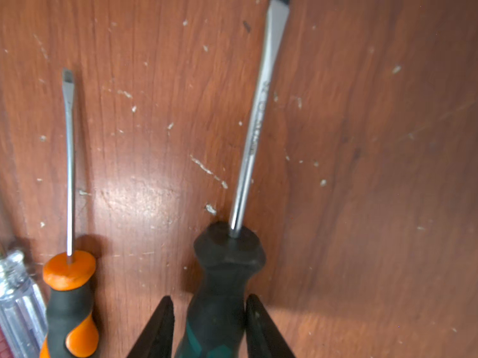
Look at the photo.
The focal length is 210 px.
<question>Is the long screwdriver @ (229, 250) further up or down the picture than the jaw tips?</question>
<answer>In the picture, the long screwdriver @ (229, 250) appears further up.</answer>
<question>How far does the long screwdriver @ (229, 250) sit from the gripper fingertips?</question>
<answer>Close to 0.033 meters.</answer>
